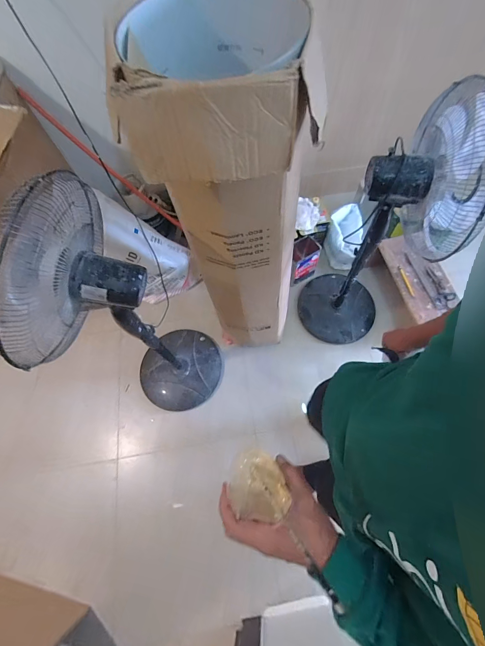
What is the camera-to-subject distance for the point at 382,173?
72.4 centimetres

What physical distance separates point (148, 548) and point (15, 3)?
6.560 ft

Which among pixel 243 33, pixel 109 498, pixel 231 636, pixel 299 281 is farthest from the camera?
pixel 299 281

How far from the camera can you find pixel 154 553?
4.272ft

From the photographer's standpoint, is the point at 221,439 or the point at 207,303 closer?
the point at 221,439

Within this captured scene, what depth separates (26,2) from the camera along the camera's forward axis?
38.61 inches

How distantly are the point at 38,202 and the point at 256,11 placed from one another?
555mm

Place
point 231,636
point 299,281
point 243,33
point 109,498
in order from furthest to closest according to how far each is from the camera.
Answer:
point 299,281 → point 109,498 → point 231,636 → point 243,33

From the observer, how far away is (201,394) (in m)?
1.456

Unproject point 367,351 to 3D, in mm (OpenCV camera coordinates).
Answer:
(604, 129, 1474)

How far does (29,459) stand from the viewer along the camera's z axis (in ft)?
4.764

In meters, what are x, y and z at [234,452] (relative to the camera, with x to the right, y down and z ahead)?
(-0.028, 0.548, 1.375)

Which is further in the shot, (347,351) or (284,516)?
(347,351)

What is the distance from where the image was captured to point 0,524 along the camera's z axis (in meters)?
1.379

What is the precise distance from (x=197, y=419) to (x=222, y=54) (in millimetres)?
1298

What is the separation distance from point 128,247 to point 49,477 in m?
1.040

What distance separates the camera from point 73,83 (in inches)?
46.14

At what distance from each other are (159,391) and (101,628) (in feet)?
2.714

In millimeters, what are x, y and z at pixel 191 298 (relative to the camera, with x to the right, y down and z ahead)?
(-256, -133, 1568)

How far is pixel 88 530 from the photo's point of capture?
1.344 m

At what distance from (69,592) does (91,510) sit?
0.251m

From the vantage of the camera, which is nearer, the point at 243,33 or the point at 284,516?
the point at 284,516

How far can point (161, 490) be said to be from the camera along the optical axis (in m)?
1.377
